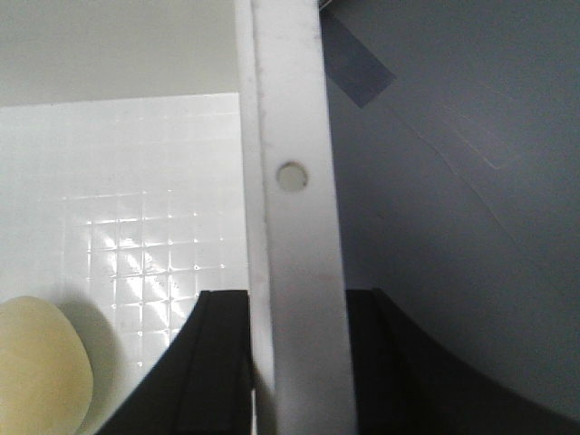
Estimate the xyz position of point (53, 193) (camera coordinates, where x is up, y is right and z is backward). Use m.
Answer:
(0.007, -0.161, -0.309)

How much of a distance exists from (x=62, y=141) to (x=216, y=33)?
0.14 meters

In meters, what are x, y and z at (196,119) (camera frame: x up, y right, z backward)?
(0.059, -0.066, -0.318)

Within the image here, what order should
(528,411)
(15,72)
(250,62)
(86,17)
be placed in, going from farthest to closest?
(15,72) > (86,17) > (250,62) > (528,411)

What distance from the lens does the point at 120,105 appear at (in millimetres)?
325

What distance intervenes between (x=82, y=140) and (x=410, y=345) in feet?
0.97

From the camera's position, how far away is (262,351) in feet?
0.30

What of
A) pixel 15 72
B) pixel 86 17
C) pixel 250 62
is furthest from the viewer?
pixel 15 72

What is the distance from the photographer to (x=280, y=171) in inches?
3.18

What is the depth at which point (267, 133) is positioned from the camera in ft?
0.27

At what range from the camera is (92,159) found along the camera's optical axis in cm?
31.0

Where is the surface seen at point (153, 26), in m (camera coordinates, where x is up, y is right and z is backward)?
(0.094, -0.072, -0.240)

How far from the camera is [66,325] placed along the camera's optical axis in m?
0.27

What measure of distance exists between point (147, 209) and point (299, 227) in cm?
23.6

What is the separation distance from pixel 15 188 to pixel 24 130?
43mm

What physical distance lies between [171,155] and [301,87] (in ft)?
0.77

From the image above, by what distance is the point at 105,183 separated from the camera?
303 millimetres

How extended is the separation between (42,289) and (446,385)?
301 mm

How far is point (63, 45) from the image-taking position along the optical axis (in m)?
0.26

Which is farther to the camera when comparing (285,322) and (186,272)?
(186,272)

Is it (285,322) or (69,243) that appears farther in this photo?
(69,243)

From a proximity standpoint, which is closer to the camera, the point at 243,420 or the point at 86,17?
the point at 243,420

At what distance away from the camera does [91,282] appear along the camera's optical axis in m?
0.29
